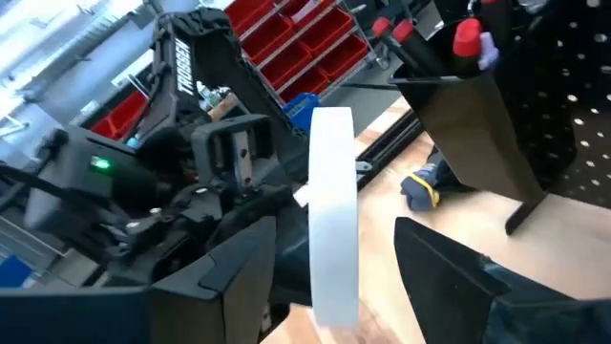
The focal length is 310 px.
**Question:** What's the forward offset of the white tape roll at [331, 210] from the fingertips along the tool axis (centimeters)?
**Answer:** ~1.1 cm

